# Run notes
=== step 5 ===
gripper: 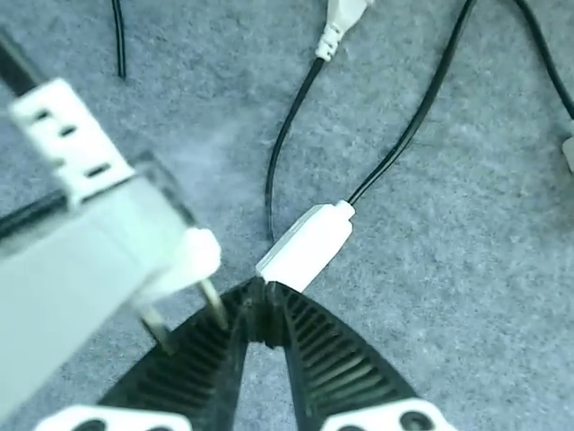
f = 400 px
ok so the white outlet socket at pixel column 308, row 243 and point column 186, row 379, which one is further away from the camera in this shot the white outlet socket at pixel column 308, row 243
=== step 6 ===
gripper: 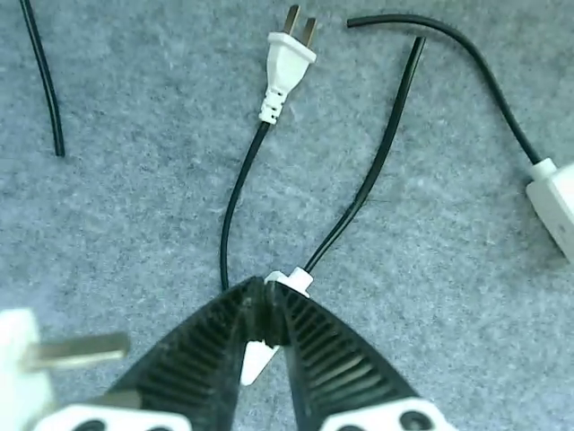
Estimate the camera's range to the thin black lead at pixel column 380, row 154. about 20.6 centimetres
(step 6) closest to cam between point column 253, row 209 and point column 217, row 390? point column 217, row 390
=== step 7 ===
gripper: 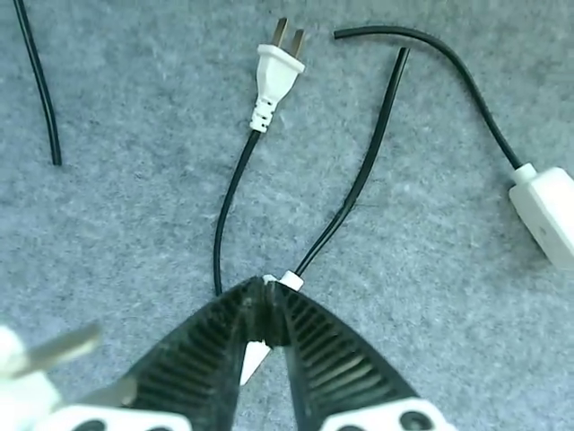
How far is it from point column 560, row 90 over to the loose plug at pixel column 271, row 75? about 15.9 centimetres
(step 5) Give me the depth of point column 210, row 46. about 21.2 centimetres
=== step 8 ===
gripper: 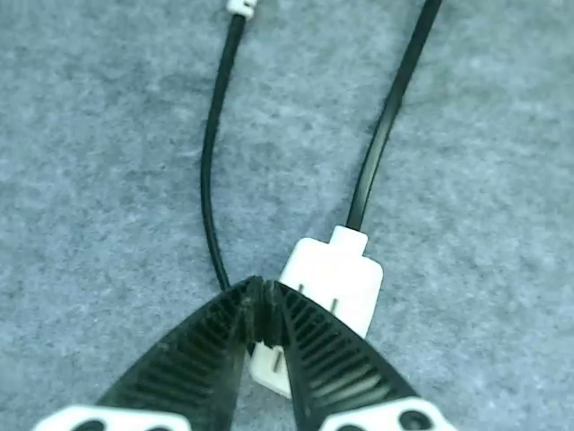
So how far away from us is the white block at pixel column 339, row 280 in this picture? about 13.0 centimetres
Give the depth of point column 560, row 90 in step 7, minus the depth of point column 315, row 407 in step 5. 14.1 centimetres
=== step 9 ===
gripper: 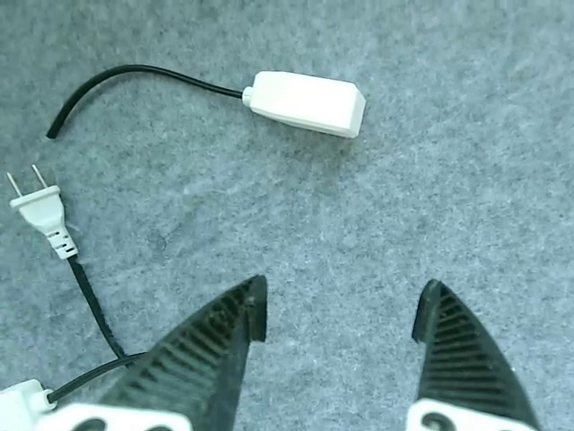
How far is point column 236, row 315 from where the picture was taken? about 10.7 centimetres
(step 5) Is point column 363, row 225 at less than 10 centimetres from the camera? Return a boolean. false
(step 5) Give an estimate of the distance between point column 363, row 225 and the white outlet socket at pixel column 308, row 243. about 4.5 centimetres
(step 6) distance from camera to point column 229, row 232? about 20.7 centimetres
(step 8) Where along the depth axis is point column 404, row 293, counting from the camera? about 14.6 centimetres
